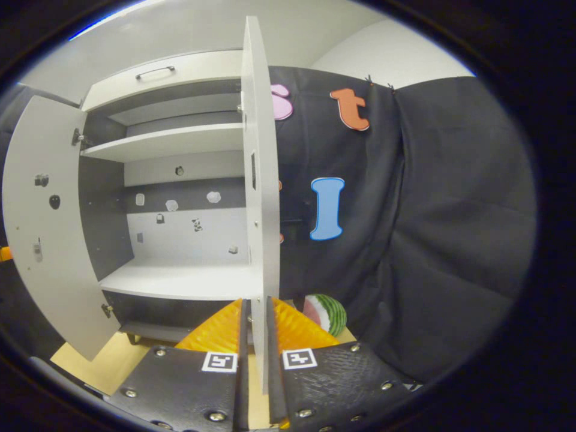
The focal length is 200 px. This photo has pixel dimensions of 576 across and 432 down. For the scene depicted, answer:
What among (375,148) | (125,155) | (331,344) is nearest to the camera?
(331,344)

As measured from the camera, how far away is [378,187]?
820 mm

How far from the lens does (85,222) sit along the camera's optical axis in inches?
11.51

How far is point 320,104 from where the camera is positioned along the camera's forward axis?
73.0cm

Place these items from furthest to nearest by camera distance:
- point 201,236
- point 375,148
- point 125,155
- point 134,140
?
point 375,148, point 201,236, point 125,155, point 134,140

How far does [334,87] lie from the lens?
2.390ft

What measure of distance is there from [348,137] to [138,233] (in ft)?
3.23

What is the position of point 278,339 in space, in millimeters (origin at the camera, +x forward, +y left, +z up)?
(81, 2, -71)

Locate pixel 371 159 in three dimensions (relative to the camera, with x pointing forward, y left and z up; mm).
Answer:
(813, -398, 292)

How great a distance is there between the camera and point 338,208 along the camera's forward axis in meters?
0.83

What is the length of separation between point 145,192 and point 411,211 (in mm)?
1110

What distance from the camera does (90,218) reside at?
31.7cm

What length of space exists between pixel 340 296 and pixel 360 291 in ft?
0.42

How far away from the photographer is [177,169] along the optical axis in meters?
0.56

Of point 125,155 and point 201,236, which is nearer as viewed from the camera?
point 125,155

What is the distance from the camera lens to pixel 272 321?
101mm

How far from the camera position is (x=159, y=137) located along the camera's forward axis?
338 mm

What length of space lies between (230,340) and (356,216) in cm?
85.1

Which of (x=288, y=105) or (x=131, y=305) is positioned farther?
(x=288, y=105)

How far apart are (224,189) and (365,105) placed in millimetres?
825

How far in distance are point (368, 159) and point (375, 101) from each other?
1.253ft

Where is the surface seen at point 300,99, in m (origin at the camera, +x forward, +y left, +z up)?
(0.714, -0.084, 0.578)

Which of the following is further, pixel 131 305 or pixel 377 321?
pixel 377 321
